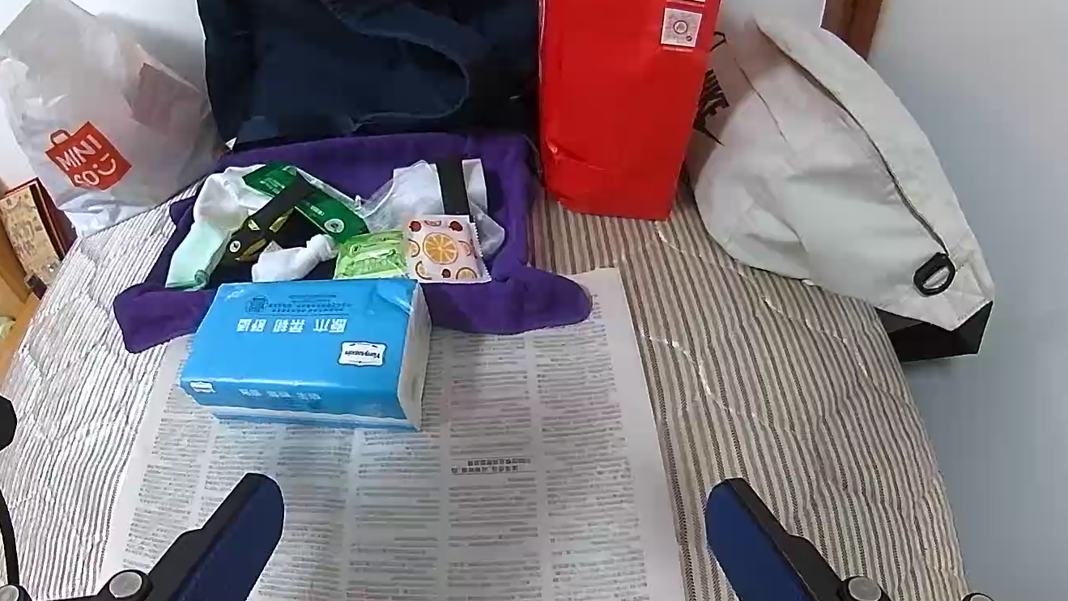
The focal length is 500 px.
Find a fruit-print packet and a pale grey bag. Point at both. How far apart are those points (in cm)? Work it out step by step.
Fruit-print packet: at (441, 247), depth ≈ 36.8 cm
Pale grey bag: at (834, 166), depth ≈ 27.3 cm
Difference across the image ≈ 28.0 cm
Depth difference = 36.8 - 27.3 = 9.5 cm
Straight-line distance = √(difference across the image² + depth difference²) = √(28.0² + 9.5²) = 29.6 cm
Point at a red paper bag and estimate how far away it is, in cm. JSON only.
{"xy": [623, 61], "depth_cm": 30.8}
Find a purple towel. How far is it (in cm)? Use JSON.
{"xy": [534, 296], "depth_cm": 34.2}
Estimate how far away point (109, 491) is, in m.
0.284
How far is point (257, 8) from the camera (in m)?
0.416
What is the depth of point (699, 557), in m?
0.253
